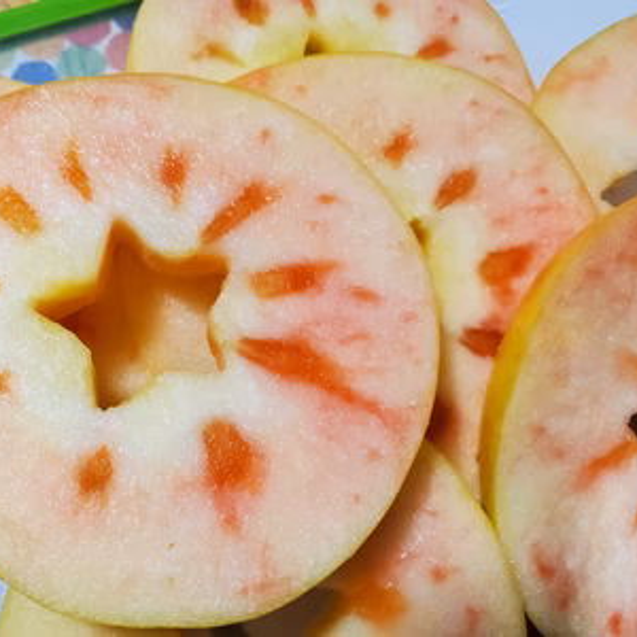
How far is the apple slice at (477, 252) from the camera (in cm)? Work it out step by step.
Opposite edges: (250, 71), (477, 491)
Actual size ≈ 8.2 cm
Apparent size = sqrt((477 - 250)^2 + (491 - 71)^2) = 477 px
Focal length ≈ 640 px
Distance = focal length * actual size / apparent size = 640 * 8.2 / 477 = 11.0 cm
